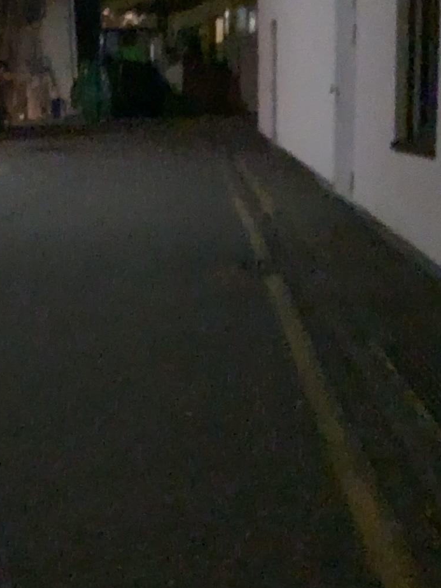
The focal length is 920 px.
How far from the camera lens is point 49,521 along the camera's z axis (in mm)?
2850

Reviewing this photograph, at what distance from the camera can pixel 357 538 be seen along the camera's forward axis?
9.09ft

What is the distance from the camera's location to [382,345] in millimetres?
4492

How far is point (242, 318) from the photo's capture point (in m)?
4.93

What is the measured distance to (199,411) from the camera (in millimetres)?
3757

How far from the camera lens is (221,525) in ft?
9.41

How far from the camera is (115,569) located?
2.59 metres

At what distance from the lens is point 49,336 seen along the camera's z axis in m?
4.68

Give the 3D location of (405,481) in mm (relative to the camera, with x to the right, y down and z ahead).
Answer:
(622, 635, 3198)

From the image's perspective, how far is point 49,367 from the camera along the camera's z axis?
4.24 metres
